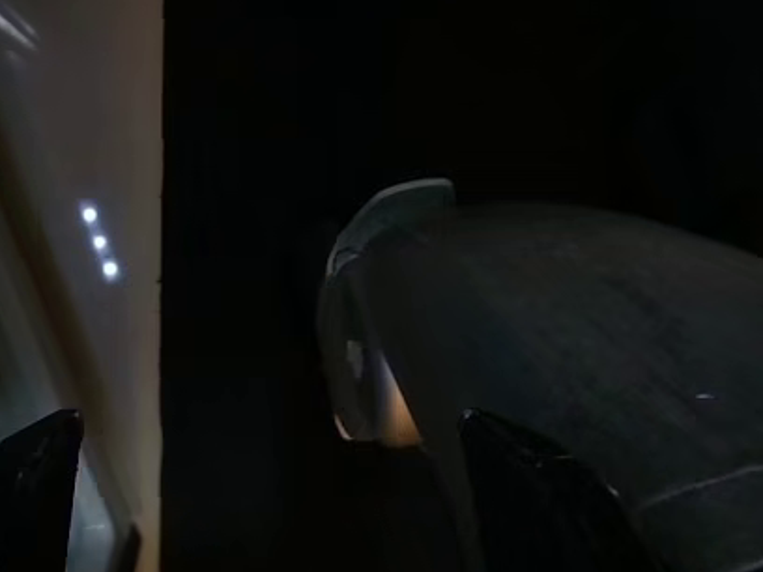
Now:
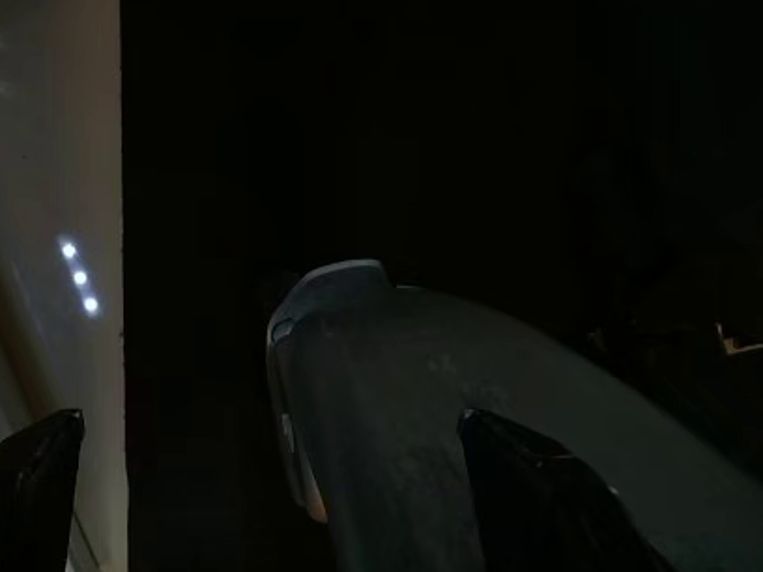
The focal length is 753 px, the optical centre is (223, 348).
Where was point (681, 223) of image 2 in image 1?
[729, 178]
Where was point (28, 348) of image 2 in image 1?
[64, 294]
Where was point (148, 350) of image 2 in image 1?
[185, 299]
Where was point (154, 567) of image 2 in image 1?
[185, 520]
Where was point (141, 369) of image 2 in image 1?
[177, 318]
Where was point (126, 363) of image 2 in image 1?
[162, 311]
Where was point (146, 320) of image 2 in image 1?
[183, 268]
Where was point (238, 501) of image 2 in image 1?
[271, 455]
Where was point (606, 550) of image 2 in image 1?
on the gripper
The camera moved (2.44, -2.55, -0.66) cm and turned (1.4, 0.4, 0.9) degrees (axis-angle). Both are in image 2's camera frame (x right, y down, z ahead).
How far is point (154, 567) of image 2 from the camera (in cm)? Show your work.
Same point in image 1: (185, 520)
Lens distortion: small
With the camera's turn undone = (185, 520) rotated by (-1.4, -0.4, -0.9) degrees = (182, 540)
Parallax in x = 182 - 154 = 28 px
Pixels from centre = 182 - 223 = -41 px
Depth = (focal length * move right - pixels from centre * move ahead) / parallax = (753 * 2.44 - (-41) * (-0.66)) / 28 = (1837.32 - 27.06) / 28 = 1810.26 / 28 = 64.7 cm
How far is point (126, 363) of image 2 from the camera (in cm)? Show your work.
Same point in image 1: (162, 311)
Lens distortion: small
With the camera's turn undone = (162, 311) rotated by (-1.4, -0.4, -0.9) degrees = (156, 330)
Parallax in y = 330 - 363 = -33 px
Pixels from centre = 330 - 348 = -18 px
Depth = (focal length * move down - pixels from centre * move ahead) / parallax = (753 * (-2.55) - (-18) * (-0.66)) / (-33) = (-1920.15 - 11.88) / (-33) = -1932.03 / (-33) = 58.5 cm
